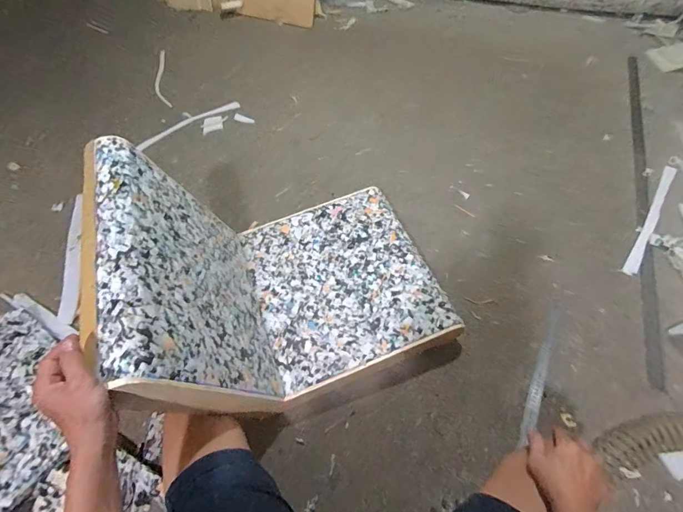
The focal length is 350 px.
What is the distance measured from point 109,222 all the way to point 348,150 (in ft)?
3.164

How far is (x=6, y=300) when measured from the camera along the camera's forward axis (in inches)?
41.09

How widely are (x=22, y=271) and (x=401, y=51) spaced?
185.2 centimetres

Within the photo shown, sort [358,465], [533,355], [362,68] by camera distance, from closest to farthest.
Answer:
[358,465] → [533,355] → [362,68]

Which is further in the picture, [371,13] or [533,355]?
[371,13]

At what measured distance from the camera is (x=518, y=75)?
5.288 feet

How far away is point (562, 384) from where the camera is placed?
0.869 meters

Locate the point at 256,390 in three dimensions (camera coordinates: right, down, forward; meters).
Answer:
(-0.167, 0.264, 0.697)

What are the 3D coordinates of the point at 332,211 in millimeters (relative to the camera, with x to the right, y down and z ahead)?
(-27, -132, 1062)

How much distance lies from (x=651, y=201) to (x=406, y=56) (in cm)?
125.1

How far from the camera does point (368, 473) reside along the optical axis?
0.774 m

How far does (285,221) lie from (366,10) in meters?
1.606

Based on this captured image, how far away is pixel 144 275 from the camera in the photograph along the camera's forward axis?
21.54 inches

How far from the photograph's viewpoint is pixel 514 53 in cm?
170.4

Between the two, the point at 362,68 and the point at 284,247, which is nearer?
the point at 284,247

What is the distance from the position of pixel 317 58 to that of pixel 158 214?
4.991 feet

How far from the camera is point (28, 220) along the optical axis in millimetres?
1202

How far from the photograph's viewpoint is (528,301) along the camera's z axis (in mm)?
999

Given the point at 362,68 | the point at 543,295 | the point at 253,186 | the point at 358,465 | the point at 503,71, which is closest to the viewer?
the point at 358,465

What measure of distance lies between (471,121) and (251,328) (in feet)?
3.848

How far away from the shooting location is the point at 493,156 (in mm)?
1299

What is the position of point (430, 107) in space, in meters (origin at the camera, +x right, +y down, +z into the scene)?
(0.383, -0.638, 1.523)

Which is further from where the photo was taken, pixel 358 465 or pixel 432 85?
pixel 432 85
